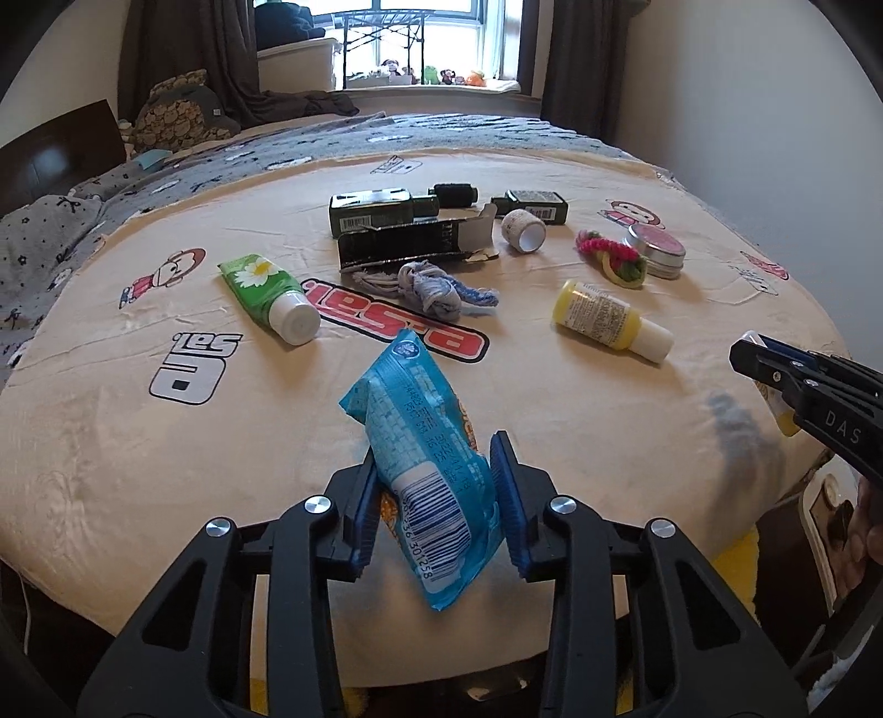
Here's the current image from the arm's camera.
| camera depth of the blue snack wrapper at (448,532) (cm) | 8.2 |
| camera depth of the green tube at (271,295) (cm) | 20.6 |
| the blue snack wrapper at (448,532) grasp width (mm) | 28 |
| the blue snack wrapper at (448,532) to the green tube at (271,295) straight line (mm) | 192 |
